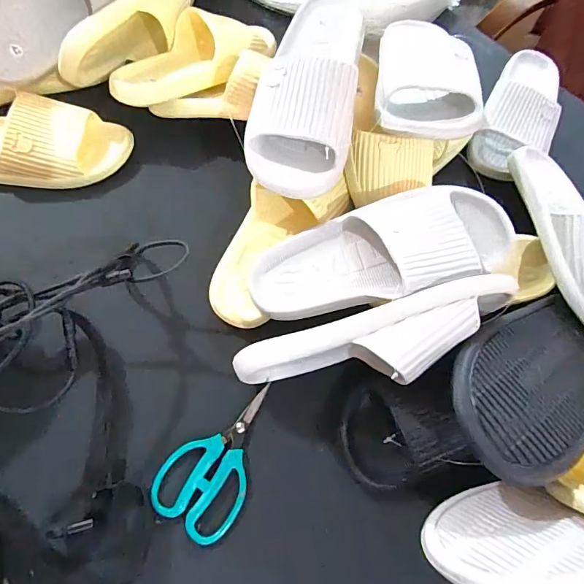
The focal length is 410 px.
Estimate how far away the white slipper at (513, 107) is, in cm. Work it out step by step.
Edge pixels: (546, 55), (493, 179)
Physical size across the line of sight: about 19.5 cm
Apparent size = sqrt((546 - 493)^2 + (179 - 55)^2) = 135 px
Distance from the camera = focal length * physical size / apparent size = 410 * 19.5 / 135 = 59.2 cm
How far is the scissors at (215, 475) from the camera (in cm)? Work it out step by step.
Edge pixels: (267, 384), (172, 519)
Physical size across the line of sight: about 16.5 cm
Apparent size = sqrt((267 - 172)^2 + (519 - 384)^2) = 165 px
Distance from the camera = focal length * physical size / apparent size = 410 * 16.5 / 165 = 41.0 cm
